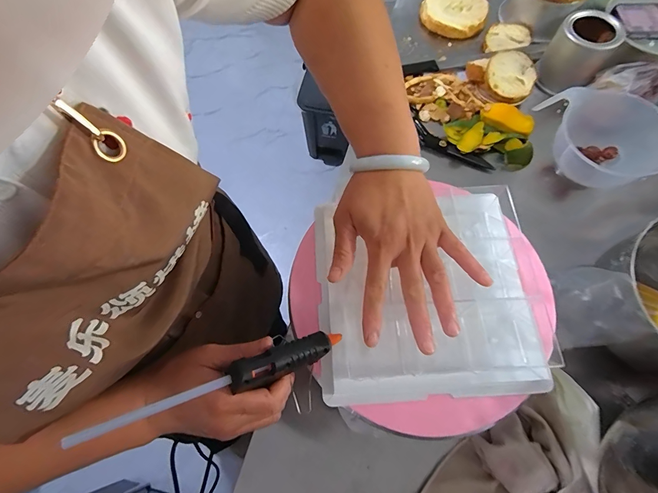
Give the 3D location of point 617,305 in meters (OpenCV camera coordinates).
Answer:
(0.322, 0.065, 0.378)

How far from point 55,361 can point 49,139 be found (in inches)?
5.77

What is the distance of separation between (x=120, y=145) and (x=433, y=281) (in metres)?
0.266

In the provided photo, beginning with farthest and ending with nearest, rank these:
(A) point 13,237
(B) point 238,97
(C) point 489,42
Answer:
(B) point 238,97, (C) point 489,42, (A) point 13,237

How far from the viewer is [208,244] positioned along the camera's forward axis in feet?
1.205

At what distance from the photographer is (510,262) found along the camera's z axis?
0.382m

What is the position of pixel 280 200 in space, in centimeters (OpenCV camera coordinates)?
(-20.8, -19.4, 145.0)

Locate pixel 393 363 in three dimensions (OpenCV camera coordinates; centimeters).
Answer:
(6.5, 11.8, 34.4)

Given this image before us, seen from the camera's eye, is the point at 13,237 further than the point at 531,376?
No

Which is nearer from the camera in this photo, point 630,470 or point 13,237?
point 13,237

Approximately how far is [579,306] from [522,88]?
41.7 centimetres

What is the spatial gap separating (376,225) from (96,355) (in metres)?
0.242

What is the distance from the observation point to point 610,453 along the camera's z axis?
0.373 m

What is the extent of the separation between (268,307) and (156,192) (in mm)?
461

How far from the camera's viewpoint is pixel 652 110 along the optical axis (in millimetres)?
504

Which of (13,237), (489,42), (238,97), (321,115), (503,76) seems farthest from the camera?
(238,97)

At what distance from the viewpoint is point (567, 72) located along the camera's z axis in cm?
63.9

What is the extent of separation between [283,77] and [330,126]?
48.1 cm

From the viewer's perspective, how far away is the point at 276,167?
1.513m

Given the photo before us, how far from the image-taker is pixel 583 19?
0.596 metres

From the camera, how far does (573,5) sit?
0.645 meters

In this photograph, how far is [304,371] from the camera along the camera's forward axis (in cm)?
35.7

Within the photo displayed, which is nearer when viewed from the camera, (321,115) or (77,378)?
(77,378)
